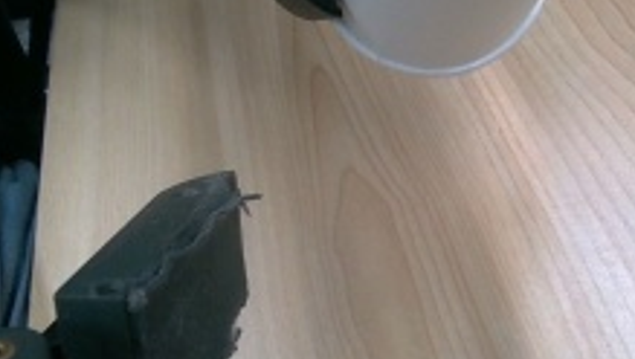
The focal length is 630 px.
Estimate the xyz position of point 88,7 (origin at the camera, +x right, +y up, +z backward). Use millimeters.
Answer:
(-118, 91, -350)

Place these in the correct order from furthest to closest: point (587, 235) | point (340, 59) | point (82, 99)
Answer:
point (82, 99), point (340, 59), point (587, 235)

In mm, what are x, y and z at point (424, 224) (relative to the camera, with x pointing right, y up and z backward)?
(38, -16, -215)

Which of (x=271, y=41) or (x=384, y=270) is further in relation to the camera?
(x=271, y=41)

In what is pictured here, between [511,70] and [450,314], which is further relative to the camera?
[511,70]

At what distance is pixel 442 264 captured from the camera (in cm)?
20.4

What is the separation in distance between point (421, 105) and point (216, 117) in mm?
88

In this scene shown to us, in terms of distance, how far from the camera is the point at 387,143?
0.787 ft

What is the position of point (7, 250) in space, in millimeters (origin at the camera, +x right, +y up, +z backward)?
(-120, -28, -266)

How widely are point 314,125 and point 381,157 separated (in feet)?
0.111

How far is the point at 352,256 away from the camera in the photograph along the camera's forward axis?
217 millimetres

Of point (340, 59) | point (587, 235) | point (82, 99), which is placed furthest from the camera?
point (82, 99)

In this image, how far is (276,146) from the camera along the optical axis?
256 mm

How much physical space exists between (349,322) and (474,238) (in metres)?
0.050

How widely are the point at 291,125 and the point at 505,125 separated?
0.283 ft

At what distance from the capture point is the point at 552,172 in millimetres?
211

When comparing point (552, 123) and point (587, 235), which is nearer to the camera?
point (587, 235)

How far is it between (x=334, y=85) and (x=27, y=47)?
0.655 ft

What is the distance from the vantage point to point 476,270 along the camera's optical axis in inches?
7.86

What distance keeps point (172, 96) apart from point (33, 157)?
9.0 cm

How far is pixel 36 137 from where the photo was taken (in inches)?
13.11

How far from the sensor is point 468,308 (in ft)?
0.635

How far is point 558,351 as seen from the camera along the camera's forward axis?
177 millimetres
